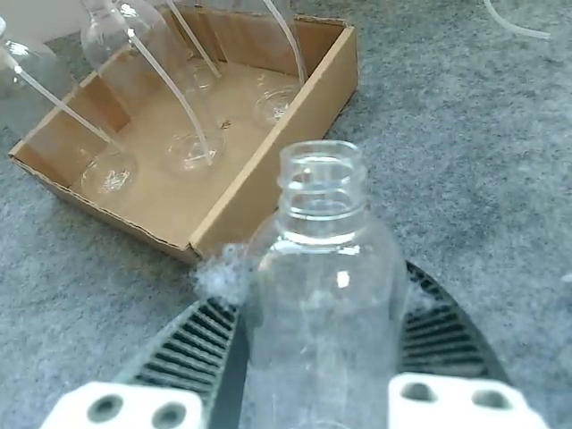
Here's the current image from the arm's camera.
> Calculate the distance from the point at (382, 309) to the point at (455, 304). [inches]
Best guess: 0.7 inches.
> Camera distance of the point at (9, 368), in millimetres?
Estimated at 202 millimetres.
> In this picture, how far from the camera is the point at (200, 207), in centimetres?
Estimated at 22.9 centimetres.
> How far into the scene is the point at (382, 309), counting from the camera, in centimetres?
Depth: 10.1 centimetres.
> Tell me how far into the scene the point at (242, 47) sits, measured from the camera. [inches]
It's roughly 8.7 inches from the lens.
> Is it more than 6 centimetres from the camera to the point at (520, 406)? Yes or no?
yes
